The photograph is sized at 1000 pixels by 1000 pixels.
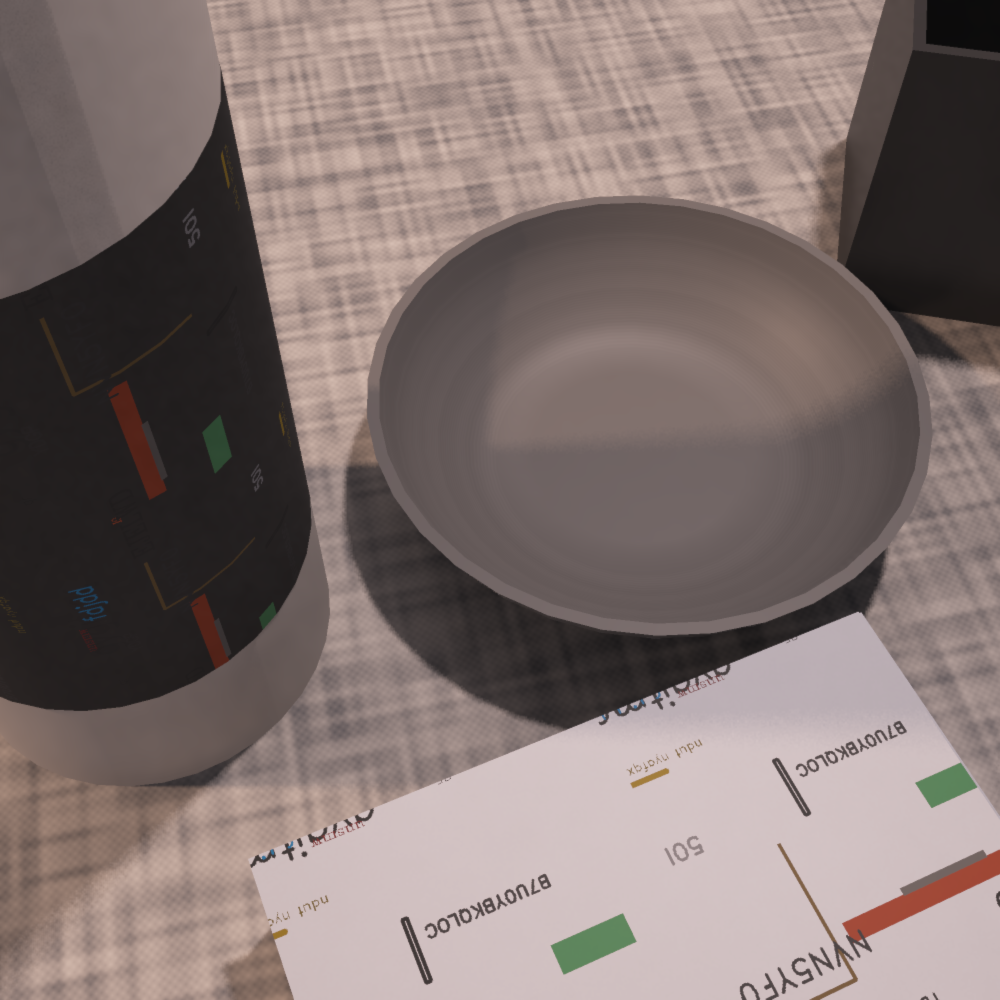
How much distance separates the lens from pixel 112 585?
22.7 centimetres

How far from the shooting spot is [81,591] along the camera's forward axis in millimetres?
226

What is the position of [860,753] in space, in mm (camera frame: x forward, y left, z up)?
(264, -74, -52)

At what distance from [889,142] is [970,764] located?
0.158m

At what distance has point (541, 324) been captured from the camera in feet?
1.189

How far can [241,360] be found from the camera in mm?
218

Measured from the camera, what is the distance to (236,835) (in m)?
0.287

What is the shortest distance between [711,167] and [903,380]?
0.401 feet

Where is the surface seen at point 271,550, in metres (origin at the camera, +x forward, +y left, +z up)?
(0.259, 0.046, -0.010)

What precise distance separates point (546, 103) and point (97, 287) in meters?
0.284

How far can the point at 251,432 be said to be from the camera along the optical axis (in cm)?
23.2

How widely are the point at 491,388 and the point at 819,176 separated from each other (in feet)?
0.463

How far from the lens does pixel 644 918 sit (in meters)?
0.245

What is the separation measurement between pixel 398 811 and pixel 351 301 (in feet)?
0.573

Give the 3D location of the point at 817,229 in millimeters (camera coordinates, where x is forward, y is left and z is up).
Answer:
(398, -99, 84)

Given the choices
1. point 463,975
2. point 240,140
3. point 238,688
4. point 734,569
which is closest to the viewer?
point 463,975

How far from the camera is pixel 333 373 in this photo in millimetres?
364

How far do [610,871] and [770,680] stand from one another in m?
0.055

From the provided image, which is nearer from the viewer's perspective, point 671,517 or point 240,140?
point 671,517

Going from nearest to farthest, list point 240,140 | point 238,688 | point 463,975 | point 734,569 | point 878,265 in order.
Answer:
point 463,975 → point 238,688 → point 734,569 → point 878,265 → point 240,140

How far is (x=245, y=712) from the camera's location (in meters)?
0.287

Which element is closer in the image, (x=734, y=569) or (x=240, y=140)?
(x=734, y=569)
